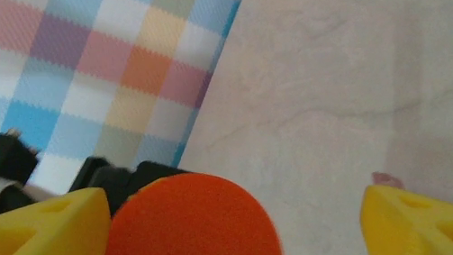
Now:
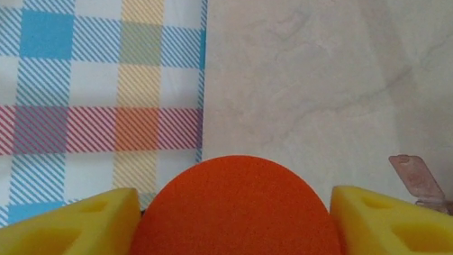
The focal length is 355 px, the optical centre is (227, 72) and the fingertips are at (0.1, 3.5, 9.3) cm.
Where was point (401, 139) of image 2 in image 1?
[388, 161]
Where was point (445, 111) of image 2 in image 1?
[438, 150]
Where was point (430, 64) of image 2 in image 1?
[441, 104]
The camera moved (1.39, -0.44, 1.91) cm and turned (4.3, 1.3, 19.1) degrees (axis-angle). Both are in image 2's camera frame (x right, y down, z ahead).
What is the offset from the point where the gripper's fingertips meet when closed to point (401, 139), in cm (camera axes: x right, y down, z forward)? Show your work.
Same point in image 1: (388, 161)
Lens distortion: small
Corrected for the turn = (388, 161) rotated by (-4.3, -1.3, -19.1) degrees = (406, 131)
Parallax in y = 131 − 139 = -8 px, too small to triangulate
Estimated depth ≈ 30.9 cm
Right of the camera ≈ 15.3 cm
Down from the camera ≈ 5.9 cm
From the fingertips = (right, down, depth) − fingertips = (15.3, 5.9, 30.9) − (0.1, 3.5, 9.3) = (15.2, 2.4, 21.6) cm
Is that point where the fingertips would close? no
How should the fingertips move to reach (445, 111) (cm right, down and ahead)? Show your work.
Same point in image 1: (438, 150)
Lens distortion: small
Corrected for the turn = (438, 150) rotated by (-4.3, -1.3, -19.1) degrees = (448, 104)
Parallax in y = 104 − 111 = -7 px, too small to triangulate
Estimated depth ≈ 27.6 cm
Right of the camera ≈ 17.1 cm
Down from the camera ≈ 3.1 cm
From the fingertips = (right, down, depth) − fingertips = (17.1, 3.1, 27.6) − (0.1, 3.5, 9.3) = (17.0, -0.4, 18.3) cm
Is that point where the fingertips would close? no
